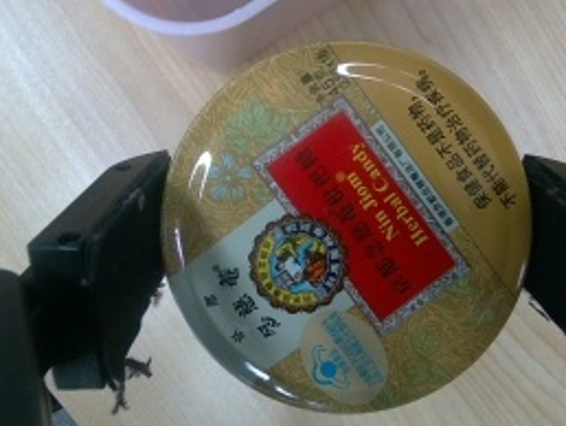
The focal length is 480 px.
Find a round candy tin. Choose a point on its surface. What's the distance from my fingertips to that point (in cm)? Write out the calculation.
Where the fingertips would meet: at (330, 190), depth ≈ 11.2 cm
Round candy tin: at (347, 211), depth ≈ 8.2 cm
Forward = object depth − fingertip depth = 8.2 − 11.2 = -3.0 cm
Right of the fingertips ≈ 0.1 cm
Down from the fingertips ≈ 0.2 cm
Distance = √(forward² + right² + down²) = √((-3.0)² + 0.1² + 0.2²) = 3.0 cm
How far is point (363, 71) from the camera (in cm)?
8.3
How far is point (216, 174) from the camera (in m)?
0.083
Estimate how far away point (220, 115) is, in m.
0.083
